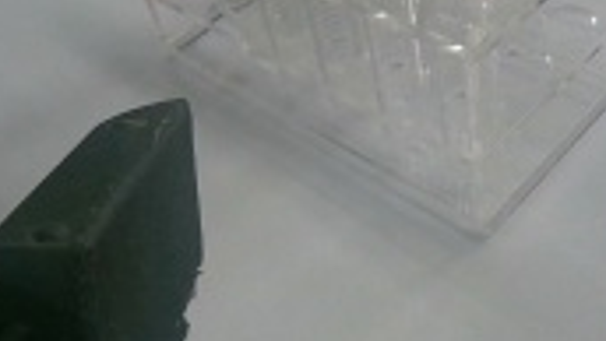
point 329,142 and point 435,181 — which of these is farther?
point 329,142

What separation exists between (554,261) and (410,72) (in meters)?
0.068

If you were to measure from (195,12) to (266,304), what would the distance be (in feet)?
0.366

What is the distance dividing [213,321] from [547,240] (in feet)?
0.322

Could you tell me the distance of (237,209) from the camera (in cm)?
24.7

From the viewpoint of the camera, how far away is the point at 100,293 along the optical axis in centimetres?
7.4

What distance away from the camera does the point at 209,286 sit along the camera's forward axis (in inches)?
9.01

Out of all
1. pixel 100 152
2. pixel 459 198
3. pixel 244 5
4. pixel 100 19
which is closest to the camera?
pixel 100 152

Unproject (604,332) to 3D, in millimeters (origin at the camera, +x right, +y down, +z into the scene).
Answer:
(79, 42, 194)

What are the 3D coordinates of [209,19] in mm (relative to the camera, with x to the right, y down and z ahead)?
(-32, -53, 273)

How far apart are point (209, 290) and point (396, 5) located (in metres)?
0.099

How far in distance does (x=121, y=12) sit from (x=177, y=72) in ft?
0.180

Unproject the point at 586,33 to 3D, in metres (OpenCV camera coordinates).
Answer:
(0.086, -0.042, 0.224)

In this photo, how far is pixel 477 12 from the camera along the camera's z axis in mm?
182

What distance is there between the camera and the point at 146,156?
3.44 inches

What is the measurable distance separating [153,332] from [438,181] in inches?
6.09

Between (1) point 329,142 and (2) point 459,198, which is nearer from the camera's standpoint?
(2) point 459,198

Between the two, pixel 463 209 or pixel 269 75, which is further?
pixel 269 75

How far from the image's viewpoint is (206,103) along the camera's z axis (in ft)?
0.936

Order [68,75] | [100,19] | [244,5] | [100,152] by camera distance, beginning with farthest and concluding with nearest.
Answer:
1. [100,19]
2. [68,75]
3. [244,5]
4. [100,152]

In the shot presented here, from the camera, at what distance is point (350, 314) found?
8.39 inches

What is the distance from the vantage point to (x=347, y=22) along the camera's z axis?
0.207 m

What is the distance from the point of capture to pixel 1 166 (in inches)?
11.07
